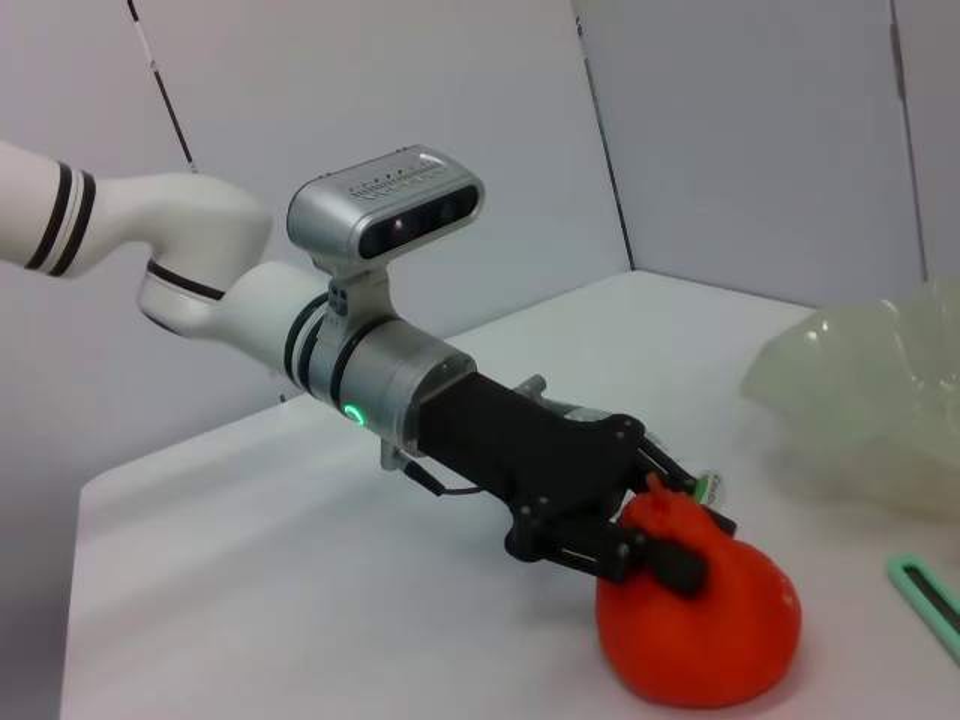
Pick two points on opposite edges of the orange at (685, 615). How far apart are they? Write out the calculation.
Actual size ~ 7.8 cm
Opposite edges: (628, 689), (743, 542)
Size in the image = sqrt((743 - 628)**2 + (689 - 542)**2) = 187 px
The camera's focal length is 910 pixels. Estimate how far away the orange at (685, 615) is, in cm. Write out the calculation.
Depth = focal length * actual size / size in the image = 910 * 7.8 / 187 = 38.0 cm
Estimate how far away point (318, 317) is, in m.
0.482
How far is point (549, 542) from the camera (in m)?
0.392
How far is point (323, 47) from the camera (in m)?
0.850
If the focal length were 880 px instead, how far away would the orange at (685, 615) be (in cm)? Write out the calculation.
Depth = focal length * actual size / size in the image = 880 * 7.8 / 187 = 36.7 cm
